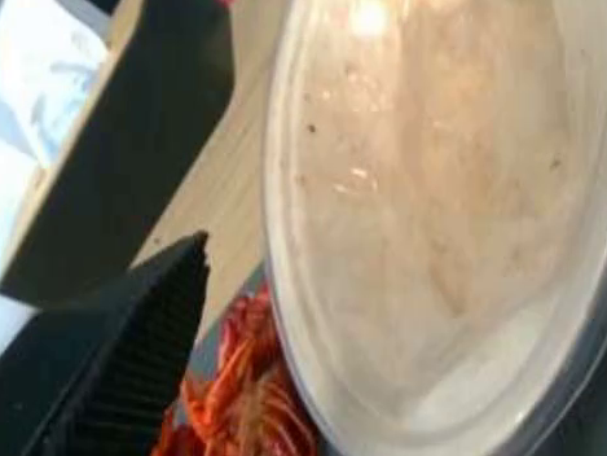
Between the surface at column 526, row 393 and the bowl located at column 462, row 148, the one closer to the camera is the surface at column 526, row 393.
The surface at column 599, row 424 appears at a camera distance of 17 cm.
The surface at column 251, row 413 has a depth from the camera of 28 cm.
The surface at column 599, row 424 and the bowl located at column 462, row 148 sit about 9 cm from each other.
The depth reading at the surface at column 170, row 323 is 11 cm.
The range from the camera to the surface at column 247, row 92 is 47 cm.
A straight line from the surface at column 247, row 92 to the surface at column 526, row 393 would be 37 cm long.
